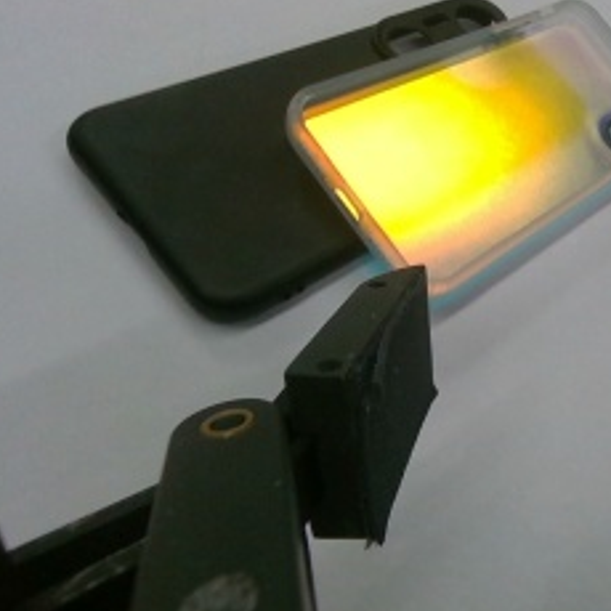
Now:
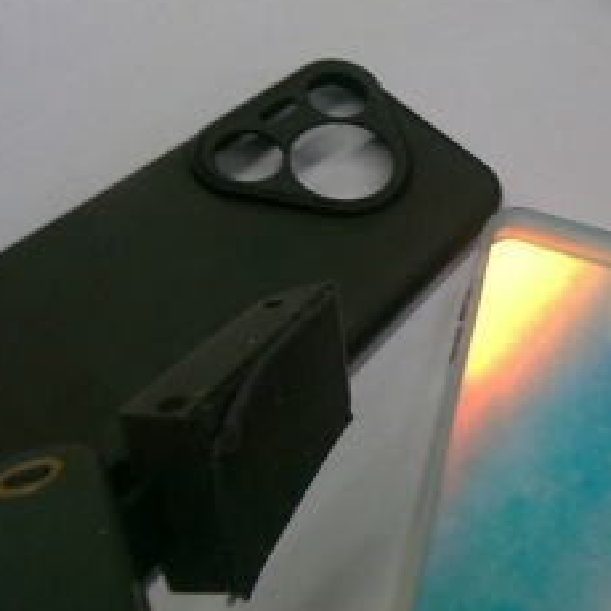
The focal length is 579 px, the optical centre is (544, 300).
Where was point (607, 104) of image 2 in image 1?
out of view
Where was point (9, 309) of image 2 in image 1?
[250, 99]
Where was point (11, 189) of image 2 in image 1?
[248, 33]
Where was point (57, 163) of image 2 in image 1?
[278, 24]
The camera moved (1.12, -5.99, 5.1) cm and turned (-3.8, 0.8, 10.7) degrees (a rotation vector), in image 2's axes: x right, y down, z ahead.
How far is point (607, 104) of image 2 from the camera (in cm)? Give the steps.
Match in image 1: out of view, so can't triangulate
Depth ≈ 22.8 cm
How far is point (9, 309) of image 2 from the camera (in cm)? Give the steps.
Match in image 1: (250, 99)
Lens distortion: too large to triangulate
Depth ≈ 12.8 cm
